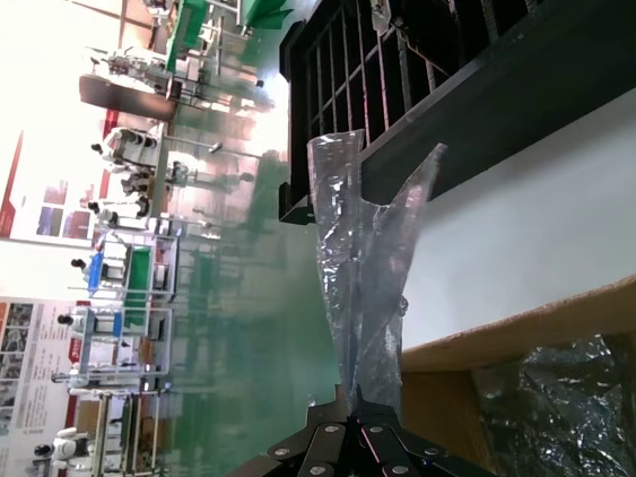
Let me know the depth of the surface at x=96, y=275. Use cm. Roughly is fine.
That's 576 cm.

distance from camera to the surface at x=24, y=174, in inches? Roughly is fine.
The surface at x=24, y=174 sits about 238 in away.

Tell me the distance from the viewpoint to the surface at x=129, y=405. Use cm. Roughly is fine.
Estimated at 577 cm.

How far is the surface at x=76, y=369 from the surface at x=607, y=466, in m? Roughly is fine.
Estimated: 6.60 m.

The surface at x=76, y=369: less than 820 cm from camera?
Yes

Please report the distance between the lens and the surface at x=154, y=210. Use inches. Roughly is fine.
It's 190 in away.

